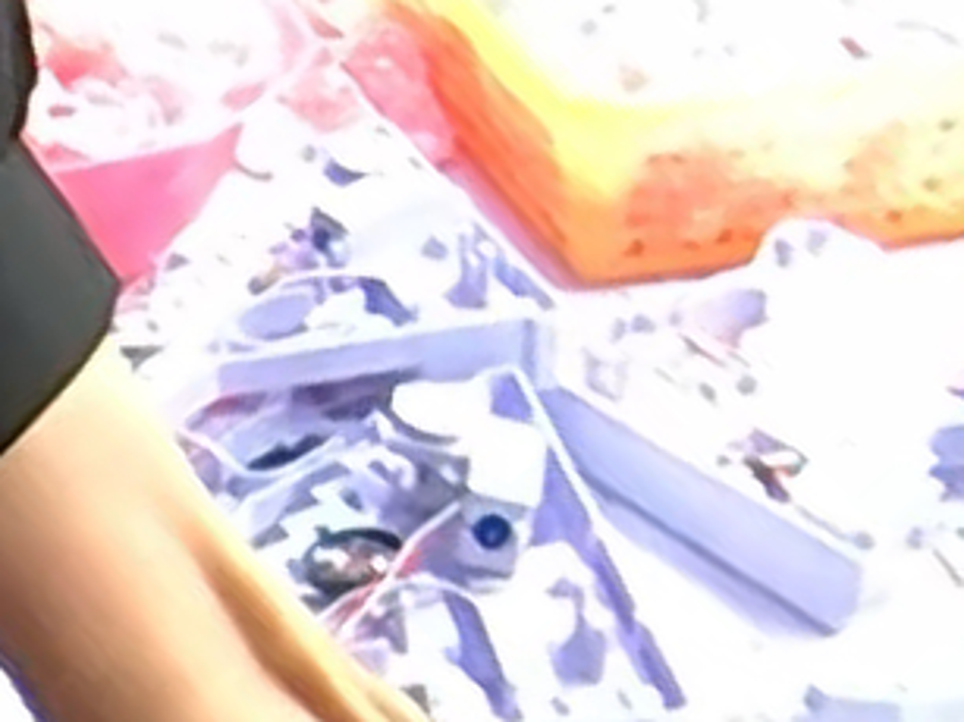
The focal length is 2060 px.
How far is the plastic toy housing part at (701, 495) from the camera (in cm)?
57.4
